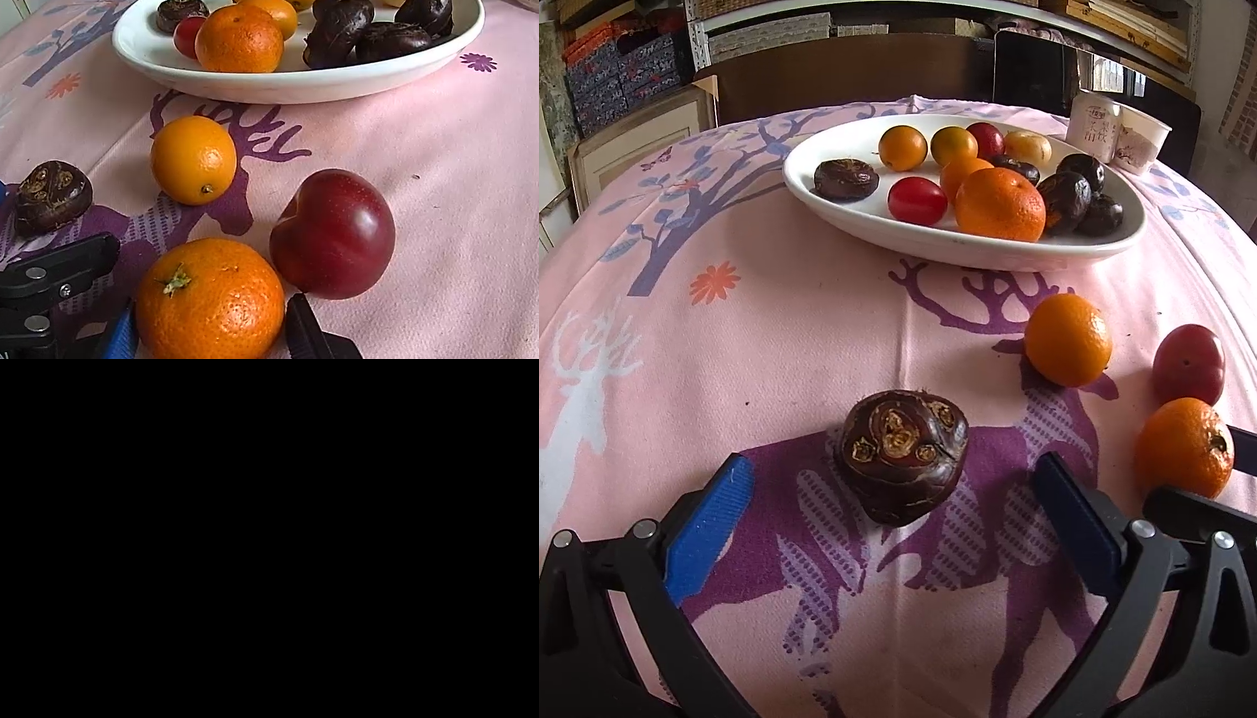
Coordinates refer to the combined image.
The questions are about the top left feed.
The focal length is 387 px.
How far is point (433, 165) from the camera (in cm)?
15.0
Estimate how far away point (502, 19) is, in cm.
21.9
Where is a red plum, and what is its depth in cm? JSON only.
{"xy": [330, 232], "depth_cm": 10.6}
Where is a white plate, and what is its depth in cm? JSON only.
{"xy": [275, 88], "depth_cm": 15.8}
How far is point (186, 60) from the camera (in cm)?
23.9
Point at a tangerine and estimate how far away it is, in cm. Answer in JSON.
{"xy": [211, 307], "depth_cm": 9.7}
